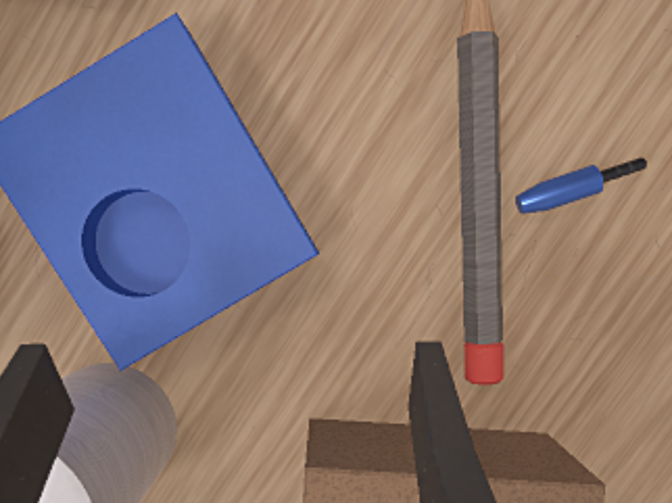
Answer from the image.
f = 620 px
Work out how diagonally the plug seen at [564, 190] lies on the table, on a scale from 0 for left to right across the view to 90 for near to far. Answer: 19 degrees
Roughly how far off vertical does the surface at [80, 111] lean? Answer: 90 degrees
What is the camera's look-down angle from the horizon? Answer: 88 degrees
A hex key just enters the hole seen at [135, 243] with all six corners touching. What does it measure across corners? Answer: 2.7 centimeters
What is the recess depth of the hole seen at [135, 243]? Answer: 1.0 centimeters
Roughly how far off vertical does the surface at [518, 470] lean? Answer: 1 degree
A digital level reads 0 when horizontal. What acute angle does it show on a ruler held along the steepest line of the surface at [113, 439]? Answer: 90 degrees
